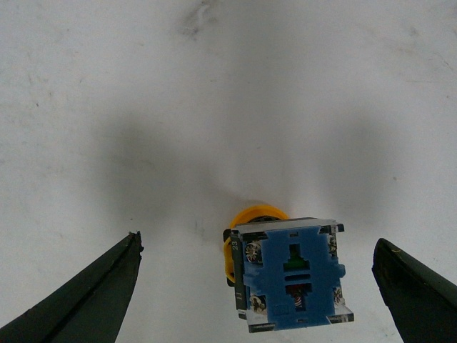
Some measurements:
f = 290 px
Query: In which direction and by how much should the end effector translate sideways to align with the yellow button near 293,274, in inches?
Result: From here, 0.4 inches right.
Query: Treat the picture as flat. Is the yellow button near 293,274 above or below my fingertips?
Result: The yellow button near 293,274 appears below the fingertips in the picture.
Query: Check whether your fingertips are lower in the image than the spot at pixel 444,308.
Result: No.
